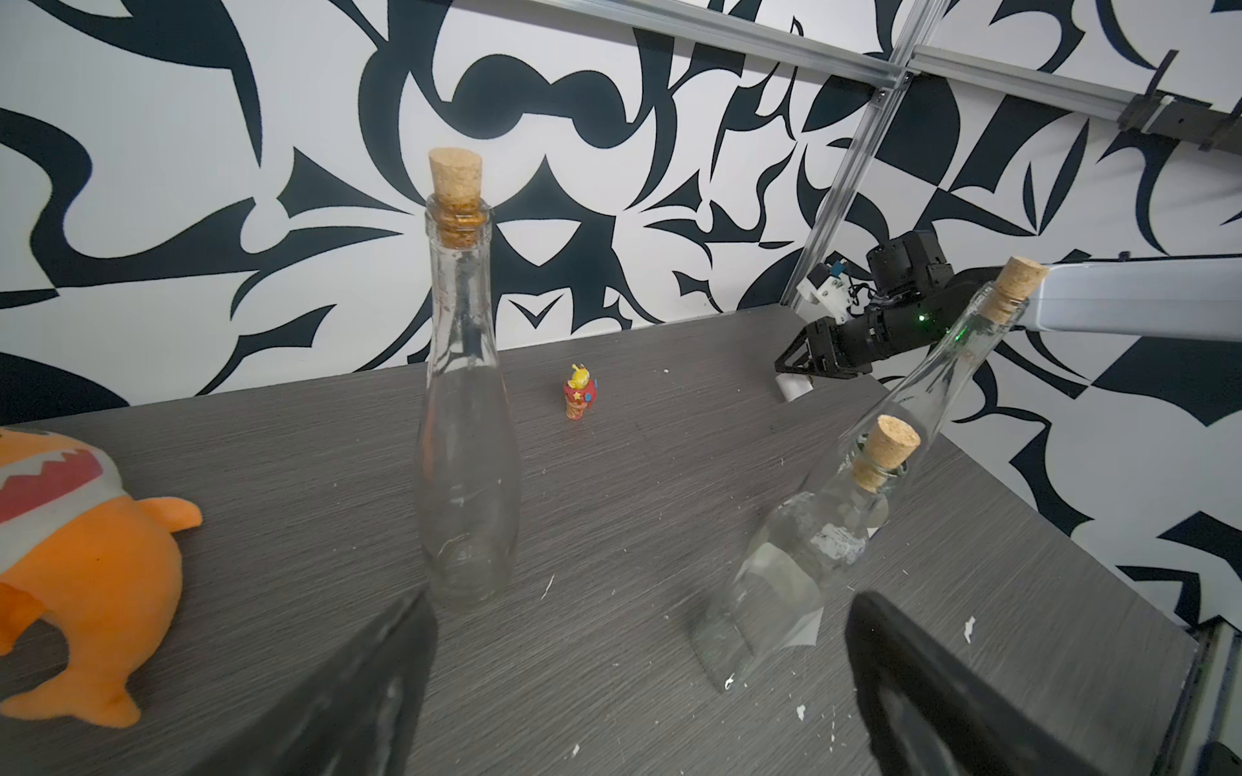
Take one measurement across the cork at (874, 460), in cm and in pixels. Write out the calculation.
Physical span ≈ 3.9 cm
Edges: (857, 483), (905, 423)
Span in the image = sqrt((905 - 857)^2 + (483 - 423)^2) = 77 px
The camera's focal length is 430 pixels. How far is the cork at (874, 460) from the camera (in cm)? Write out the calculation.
Depth = focal length * physical span / span in the image = 430 * 3.9 / 77 = 21.8 cm
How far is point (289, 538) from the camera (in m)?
0.385
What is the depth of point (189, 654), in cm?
31.4
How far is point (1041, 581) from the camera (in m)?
0.529
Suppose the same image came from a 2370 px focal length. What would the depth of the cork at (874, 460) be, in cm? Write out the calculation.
Depth = focal length * physical span / span in the image = 2370 * 3.9 / 77 = 120.0 cm
